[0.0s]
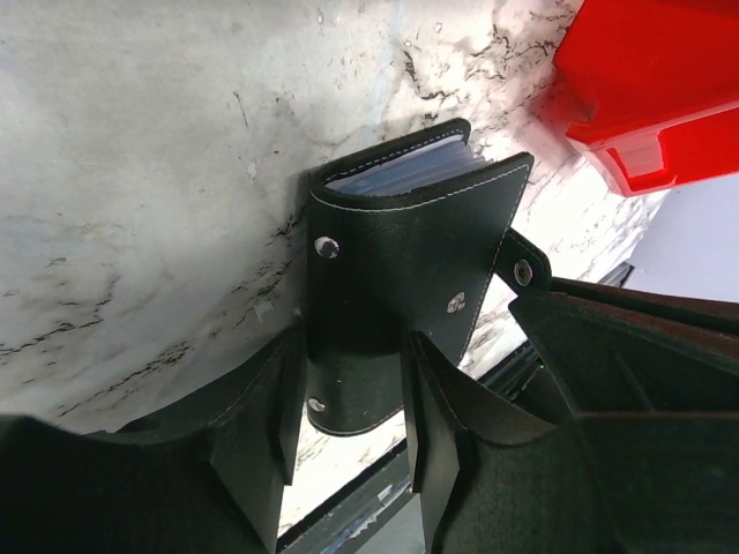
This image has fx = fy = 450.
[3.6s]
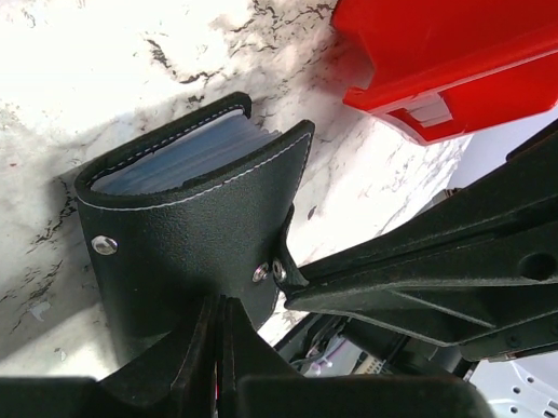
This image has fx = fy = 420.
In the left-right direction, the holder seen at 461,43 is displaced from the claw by 77 mm right.
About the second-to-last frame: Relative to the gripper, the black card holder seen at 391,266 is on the right.
